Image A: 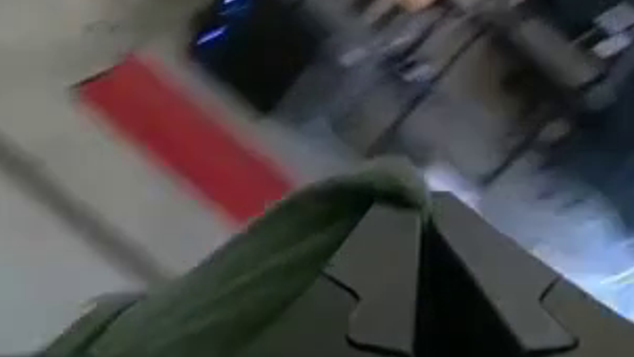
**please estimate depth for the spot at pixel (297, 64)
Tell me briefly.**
The camera is 2.83 metres from the spot at pixel (297, 64).

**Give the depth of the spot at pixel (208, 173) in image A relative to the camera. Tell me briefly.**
Depth: 2.47 metres.

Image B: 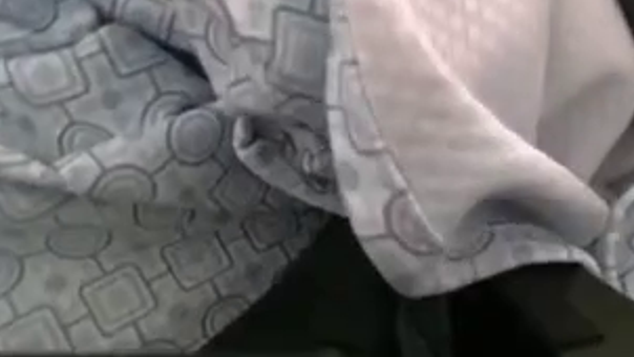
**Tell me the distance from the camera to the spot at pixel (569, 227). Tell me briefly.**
I'd estimate 0.08 metres.

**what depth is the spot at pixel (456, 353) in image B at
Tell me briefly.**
Approximately 0.09 metres.

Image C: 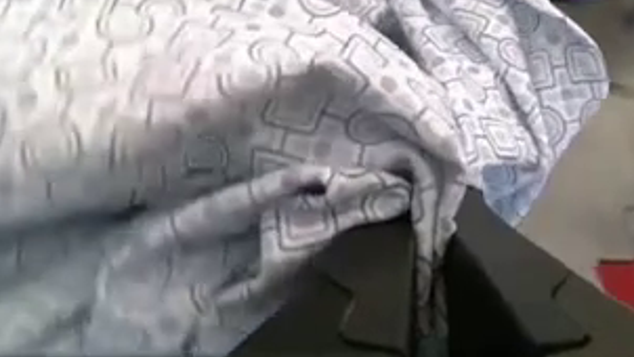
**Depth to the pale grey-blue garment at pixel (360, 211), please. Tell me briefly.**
Roughly 0.09 metres from the viewpoint.

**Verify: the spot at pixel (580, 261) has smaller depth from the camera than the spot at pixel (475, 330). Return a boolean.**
False

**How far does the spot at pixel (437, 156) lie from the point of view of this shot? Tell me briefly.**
About 0.09 metres from the camera.

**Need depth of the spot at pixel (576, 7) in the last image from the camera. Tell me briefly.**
Looks like 3.05 metres.

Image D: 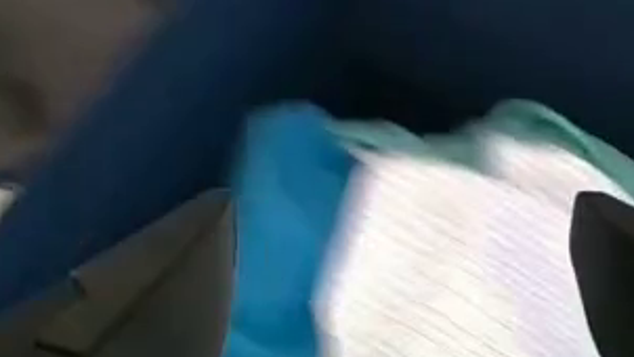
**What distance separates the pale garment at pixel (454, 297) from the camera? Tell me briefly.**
The depth is 0.25 metres.

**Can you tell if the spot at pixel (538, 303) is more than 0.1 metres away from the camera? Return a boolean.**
True

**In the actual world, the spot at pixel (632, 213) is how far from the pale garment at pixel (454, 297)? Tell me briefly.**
Close to 0.16 metres.

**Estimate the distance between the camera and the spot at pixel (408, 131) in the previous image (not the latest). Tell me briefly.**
It's 0.09 metres away.

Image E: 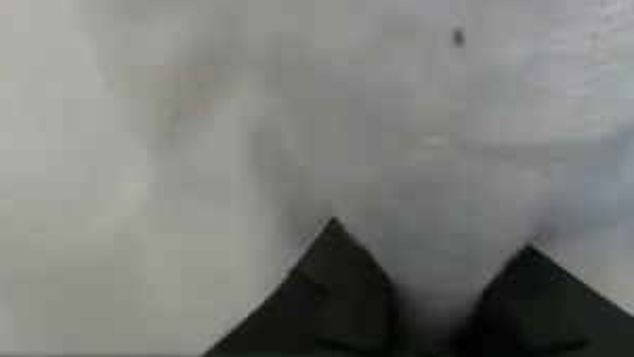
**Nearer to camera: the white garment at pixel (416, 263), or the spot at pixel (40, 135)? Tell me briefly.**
The closer one is the white garment at pixel (416, 263).

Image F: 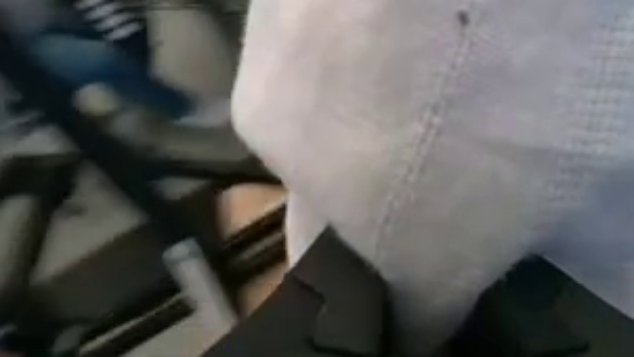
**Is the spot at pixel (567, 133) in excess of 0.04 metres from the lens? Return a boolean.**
True

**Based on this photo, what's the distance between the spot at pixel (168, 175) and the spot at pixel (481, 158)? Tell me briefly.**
I'd say 0.71 metres.

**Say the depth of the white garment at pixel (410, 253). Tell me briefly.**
Estimated at 0.08 metres.

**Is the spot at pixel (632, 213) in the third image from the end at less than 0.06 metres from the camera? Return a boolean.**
False

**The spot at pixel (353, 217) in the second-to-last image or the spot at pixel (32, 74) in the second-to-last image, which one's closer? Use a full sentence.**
The spot at pixel (353, 217) in the second-to-last image sits closer.

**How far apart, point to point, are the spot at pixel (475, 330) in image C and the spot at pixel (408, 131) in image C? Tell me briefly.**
That's roughly 0.03 metres.

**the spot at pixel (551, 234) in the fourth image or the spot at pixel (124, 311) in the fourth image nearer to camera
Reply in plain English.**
Should be the spot at pixel (124, 311) in the fourth image.

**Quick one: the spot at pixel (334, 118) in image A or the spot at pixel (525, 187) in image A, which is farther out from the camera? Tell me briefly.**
The spot at pixel (525, 187) in image A, I'd say.

